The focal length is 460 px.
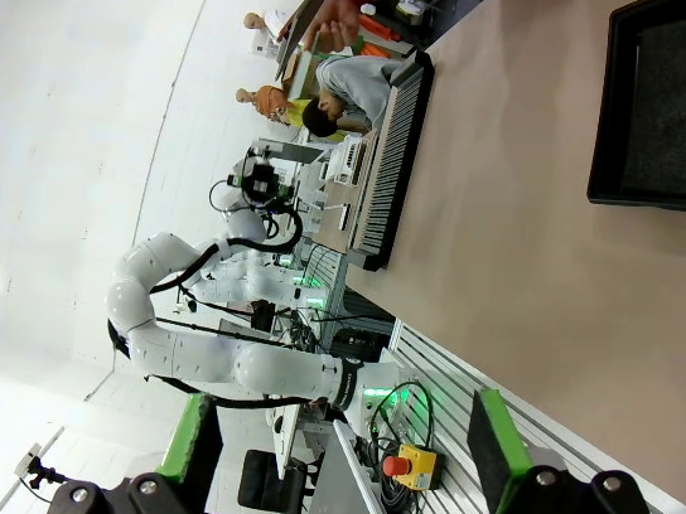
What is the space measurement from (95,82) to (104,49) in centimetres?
42.9

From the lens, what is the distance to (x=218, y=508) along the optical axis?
3.083 metres

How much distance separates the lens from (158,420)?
4.320 metres

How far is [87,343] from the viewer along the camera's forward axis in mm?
5025

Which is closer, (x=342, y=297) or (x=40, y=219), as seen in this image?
(x=342, y=297)

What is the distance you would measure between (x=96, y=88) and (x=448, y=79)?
5.244 meters

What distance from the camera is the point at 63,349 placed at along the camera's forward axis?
4.935m

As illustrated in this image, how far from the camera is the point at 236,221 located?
46.79 inches

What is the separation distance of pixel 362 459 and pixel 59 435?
3.543 meters

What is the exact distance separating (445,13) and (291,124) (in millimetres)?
2183

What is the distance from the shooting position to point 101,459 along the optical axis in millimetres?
3215

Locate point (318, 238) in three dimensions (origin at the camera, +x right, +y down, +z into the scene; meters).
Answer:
(-0.151, -0.113, 2.795)

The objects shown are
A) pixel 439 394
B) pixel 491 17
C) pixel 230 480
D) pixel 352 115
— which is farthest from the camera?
pixel 230 480

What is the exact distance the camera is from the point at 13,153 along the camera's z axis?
444.1 cm

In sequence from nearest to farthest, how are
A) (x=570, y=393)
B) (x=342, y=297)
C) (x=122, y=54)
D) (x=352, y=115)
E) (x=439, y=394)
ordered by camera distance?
(x=570, y=393) → (x=439, y=394) → (x=342, y=297) → (x=352, y=115) → (x=122, y=54)

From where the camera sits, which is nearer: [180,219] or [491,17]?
[491,17]

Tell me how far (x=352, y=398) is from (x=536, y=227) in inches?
27.59

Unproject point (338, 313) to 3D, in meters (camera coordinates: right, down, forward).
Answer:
(-0.021, 0.269, 2.169)

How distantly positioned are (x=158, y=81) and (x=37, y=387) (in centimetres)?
375.5

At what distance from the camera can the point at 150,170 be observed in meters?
4.977

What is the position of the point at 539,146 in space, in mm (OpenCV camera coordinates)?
(224, -127, 476)

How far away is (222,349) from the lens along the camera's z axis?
1007 millimetres

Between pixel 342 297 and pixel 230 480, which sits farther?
pixel 230 480
